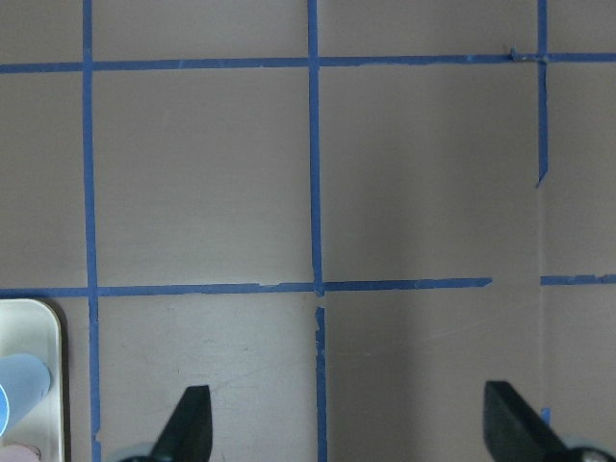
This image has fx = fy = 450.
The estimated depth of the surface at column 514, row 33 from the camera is 47.5 cm.
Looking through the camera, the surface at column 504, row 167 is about 47.6 cm away.
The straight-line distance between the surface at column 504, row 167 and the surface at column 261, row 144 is 26.1 cm.
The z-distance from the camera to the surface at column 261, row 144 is 47.4 cm.
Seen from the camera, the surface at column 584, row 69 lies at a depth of 47.6 cm.
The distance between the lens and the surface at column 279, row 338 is 47.6 cm.
